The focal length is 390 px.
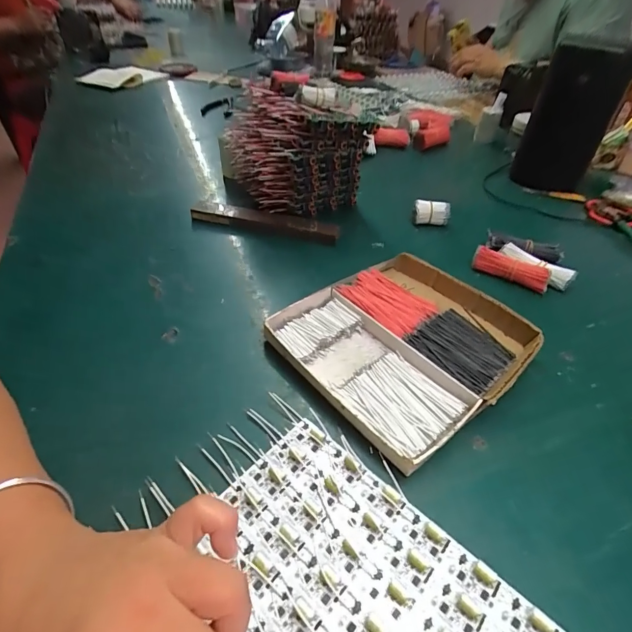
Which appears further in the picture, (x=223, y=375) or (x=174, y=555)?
(x=223, y=375)

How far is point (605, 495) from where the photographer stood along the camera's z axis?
28.8cm

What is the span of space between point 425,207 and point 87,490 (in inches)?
19.81

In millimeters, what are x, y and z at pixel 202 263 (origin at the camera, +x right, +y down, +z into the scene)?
(-138, -64, 473)

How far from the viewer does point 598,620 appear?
0.23 m

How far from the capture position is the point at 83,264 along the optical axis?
473 millimetres

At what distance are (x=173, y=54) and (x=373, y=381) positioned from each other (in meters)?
1.86

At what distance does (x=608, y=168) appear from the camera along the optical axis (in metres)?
0.72

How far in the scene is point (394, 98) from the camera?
98.6cm

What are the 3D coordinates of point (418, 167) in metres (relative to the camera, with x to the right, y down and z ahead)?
(0.207, -0.300, 0.783)

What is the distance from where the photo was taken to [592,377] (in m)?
0.37

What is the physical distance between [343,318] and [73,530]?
10.75 inches

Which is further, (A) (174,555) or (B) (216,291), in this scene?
(B) (216,291)

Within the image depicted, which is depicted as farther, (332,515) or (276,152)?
(276,152)

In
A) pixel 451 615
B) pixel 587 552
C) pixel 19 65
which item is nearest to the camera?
pixel 451 615

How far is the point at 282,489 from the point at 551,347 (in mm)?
296

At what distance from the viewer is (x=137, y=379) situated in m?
0.36

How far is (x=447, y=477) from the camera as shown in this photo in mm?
292

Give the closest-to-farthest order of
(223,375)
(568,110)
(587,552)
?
(587,552)
(223,375)
(568,110)

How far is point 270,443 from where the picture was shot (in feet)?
1.00

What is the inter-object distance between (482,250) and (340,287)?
0.636ft

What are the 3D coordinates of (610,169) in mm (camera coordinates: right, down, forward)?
(548, -273, 722)

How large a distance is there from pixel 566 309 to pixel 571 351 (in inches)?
2.69
